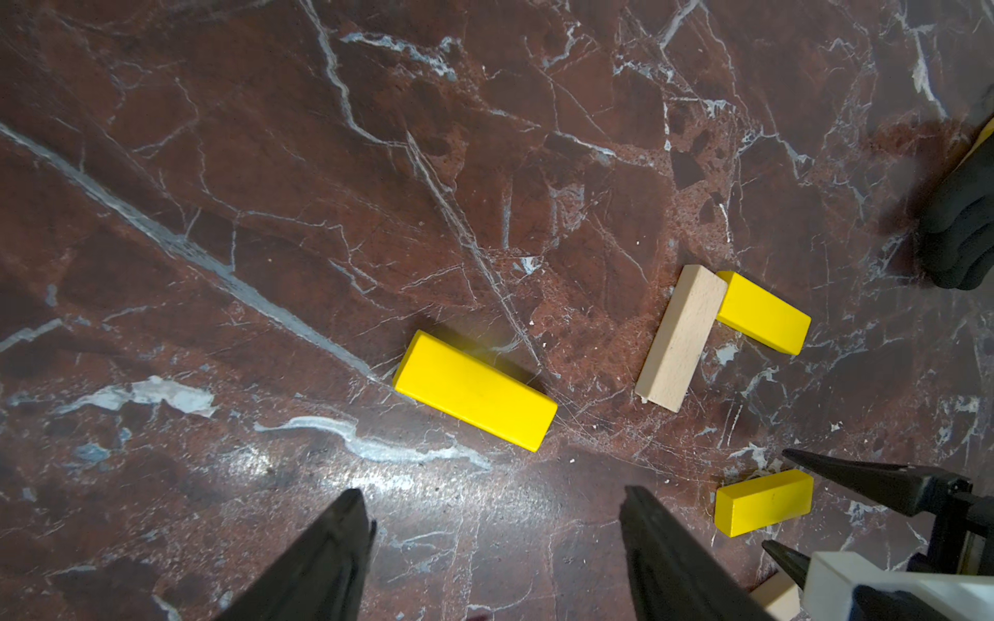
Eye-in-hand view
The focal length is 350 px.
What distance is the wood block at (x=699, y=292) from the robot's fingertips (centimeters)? 19.9 centimeters from the fingertips.
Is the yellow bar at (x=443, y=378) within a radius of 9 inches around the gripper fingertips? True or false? true
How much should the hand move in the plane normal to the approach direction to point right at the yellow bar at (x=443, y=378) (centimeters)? Shift 2.7 centimeters to the left and 2.4 centimeters down.
